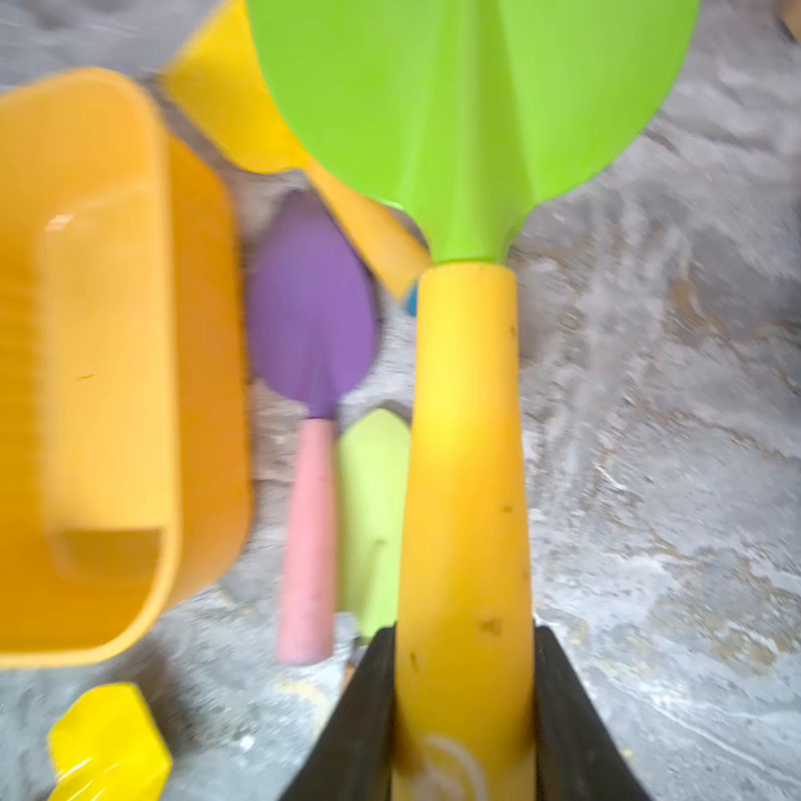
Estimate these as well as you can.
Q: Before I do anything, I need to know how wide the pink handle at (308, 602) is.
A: 0.022 meters.
